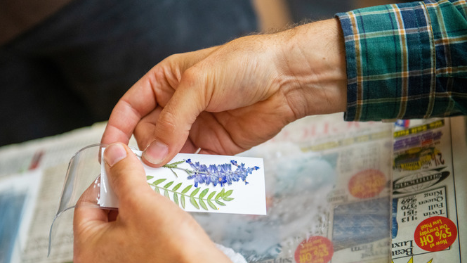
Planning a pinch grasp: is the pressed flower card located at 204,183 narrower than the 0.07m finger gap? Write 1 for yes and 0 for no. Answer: 1
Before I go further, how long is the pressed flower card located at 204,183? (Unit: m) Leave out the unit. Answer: 0.14
